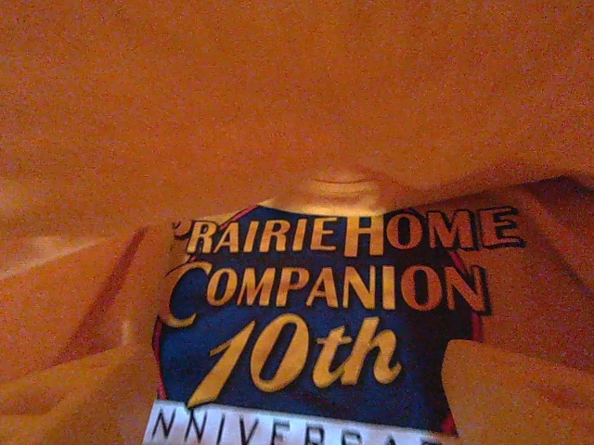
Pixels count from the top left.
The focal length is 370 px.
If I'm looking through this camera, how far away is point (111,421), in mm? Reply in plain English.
Along the camera's viewing axis, point (111,421) is 73 millimetres out.
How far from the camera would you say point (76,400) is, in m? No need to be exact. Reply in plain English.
In this image, the depth of point (76,400) is roughly 0.06 metres.
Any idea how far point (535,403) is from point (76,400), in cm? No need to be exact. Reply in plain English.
The segment joining point (535,403) and point (76,400) has a length of 8 centimetres.
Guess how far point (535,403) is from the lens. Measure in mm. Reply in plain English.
The estimated depth of point (535,403) from the camera is 61 millimetres.
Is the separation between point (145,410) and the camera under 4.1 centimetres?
No
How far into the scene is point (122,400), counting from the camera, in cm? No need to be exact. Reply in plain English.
Looking through the camera, point (122,400) is about 8 centimetres away.
